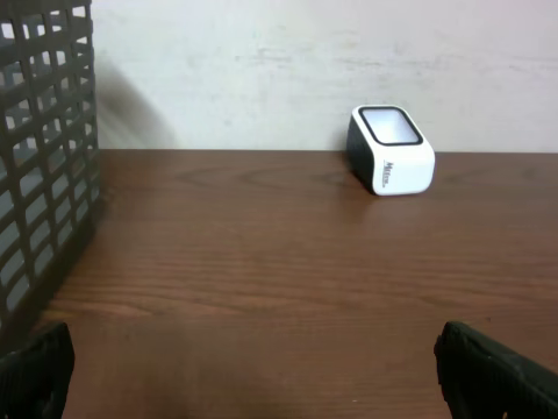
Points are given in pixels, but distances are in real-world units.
Based on this photo, what's the distance between the spot at pixel (186,253) and the spot at pixel (6,247)?
My estimate is 7.0 in.
I need to know if the spot at pixel (279,291) is closer than 8.9 in to the camera. Reply YES or NO.
NO
Straight-line distance, the spot at pixel (363,19) to the spot at pixel (220,339)?
approx 18.9 in
How far off is the spot at pixel (279,291) from the spot at pixel (104,19)?
Approximately 17.3 in.
Compared to the spot at pixel (220,339), how much farther from the lens is the spot at pixel (186,253)?
It's 3.4 in deeper.
